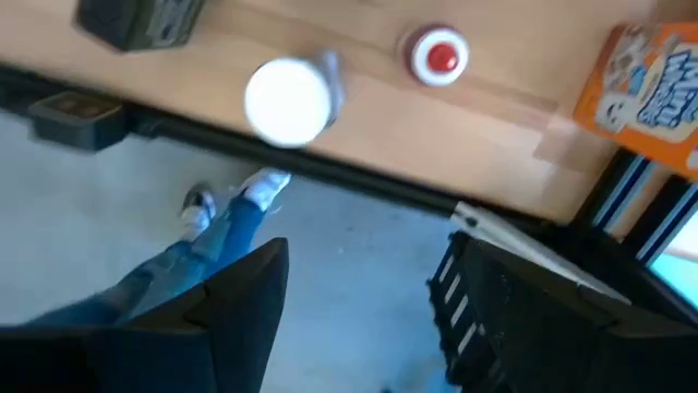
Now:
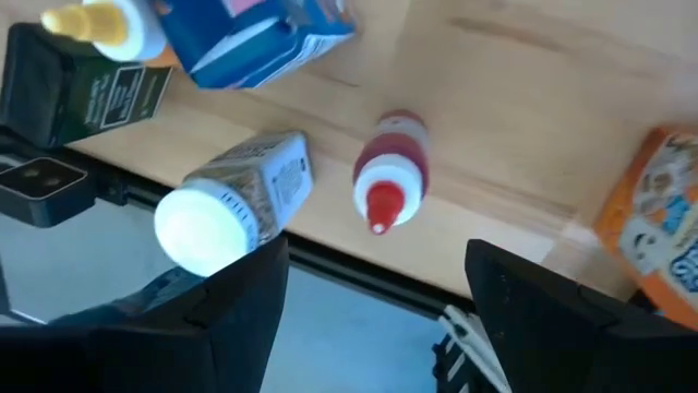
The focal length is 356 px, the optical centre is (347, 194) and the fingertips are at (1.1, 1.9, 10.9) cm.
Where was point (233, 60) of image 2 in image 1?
out of view
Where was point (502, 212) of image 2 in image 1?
[499, 111]
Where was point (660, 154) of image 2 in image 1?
[621, 43]
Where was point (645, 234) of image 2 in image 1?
[615, 103]
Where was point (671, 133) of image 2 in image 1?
[628, 25]
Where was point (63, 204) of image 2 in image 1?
[104, 132]
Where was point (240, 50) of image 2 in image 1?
out of view
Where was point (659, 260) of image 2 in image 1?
[628, 116]
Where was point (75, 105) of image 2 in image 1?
[146, 10]
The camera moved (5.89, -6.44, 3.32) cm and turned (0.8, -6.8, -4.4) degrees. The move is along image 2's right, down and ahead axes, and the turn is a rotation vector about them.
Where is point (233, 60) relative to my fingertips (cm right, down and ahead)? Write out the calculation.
In image 1: out of view, so can't triangulate
Depth ≈ 10.6 cm
Right of the camera = (x - centre x) · depth / focal length = (233 - 347) · 10.6 / 356 = -3.4 cm
Down from the camera = (y - centre y) · depth / focal length = (60 - 194) · 10.6 / 356 = -4.0 cm
Offset = (right, down, depth) - fingertips = (-3.4, -4.0, 10.6) - (1.1, 1.9, 10.9) = (-4.5, -5.9, -0.3) cm
Between the fingers? no
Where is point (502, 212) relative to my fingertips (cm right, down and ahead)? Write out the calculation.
In image 1: (499, 111)
Lens distortion: small
Without the rotation = (499, 111) rotated by (-0.8, 6.8, 4.4) degrees = (558, 126)
Shift in y = 126 - 212 = -86 px
Pixels from centre = 126 - 194 = -68 px
Depth = (focal length · move down - pixels from centre · move ahead) / shift = (356 · (-6.44) - (-68) · 3.32) / (-86) = (-2292.64 - (-225.76)) / (-86) = -2066.88 / (-86) = 24.0 cm
Right of the camera = (x - centre x) · depth / focal length = (502 - 347) · 24.0 / 356 = 10.4 cm
Down from the camera = (y - centre y) · depth / focal length = (212 - 194) · 24.0 / 356 = 1.2 cm
Offset = (right, down, depth) - fingertips = (10.4, 1.2, 24.0) - (1.1, 1.9, 10.9) = (9.3, -0.7, 13.1) cm
Between the fingers? no
